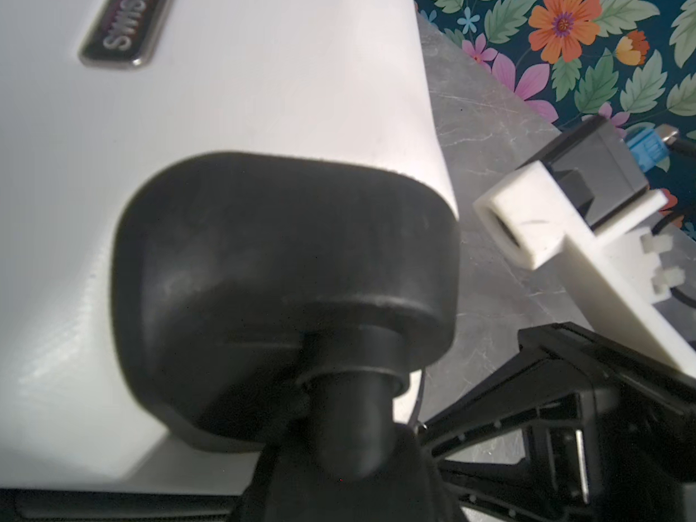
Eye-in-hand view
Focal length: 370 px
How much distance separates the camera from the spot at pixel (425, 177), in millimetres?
87 mm.
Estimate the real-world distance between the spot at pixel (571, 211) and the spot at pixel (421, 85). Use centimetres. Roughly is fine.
6 cm.
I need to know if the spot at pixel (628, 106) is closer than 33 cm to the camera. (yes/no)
No.
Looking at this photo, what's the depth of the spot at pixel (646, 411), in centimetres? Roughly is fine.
11 cm.
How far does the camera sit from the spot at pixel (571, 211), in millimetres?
125 mm.
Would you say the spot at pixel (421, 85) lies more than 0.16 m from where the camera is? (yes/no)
No.
